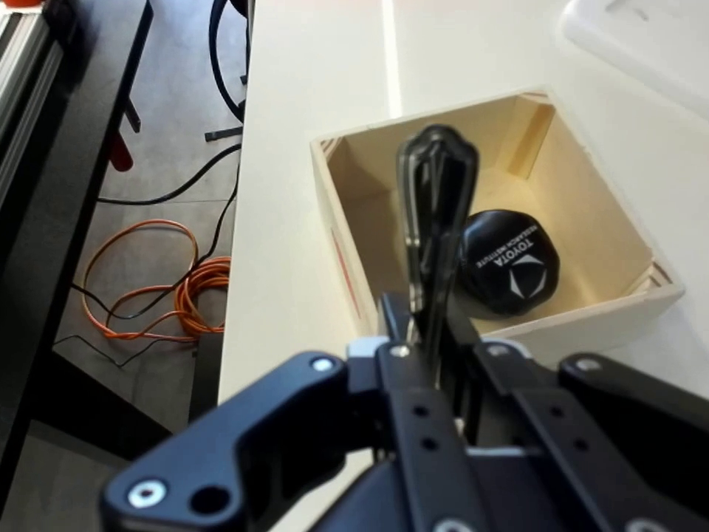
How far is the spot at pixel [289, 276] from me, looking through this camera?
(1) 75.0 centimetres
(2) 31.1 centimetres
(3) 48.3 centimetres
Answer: 2
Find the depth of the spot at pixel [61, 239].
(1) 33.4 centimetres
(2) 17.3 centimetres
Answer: 1
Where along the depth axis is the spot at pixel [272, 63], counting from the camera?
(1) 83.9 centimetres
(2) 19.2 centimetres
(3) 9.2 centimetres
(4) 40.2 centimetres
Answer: 4
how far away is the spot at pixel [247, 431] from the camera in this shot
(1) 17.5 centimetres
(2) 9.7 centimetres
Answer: 2
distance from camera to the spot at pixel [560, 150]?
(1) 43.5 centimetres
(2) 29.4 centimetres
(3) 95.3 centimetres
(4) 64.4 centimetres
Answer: 2
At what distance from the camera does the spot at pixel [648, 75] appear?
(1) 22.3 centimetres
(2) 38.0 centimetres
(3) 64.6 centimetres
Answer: 2
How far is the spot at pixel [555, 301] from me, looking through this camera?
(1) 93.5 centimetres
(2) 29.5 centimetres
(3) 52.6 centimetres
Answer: 2
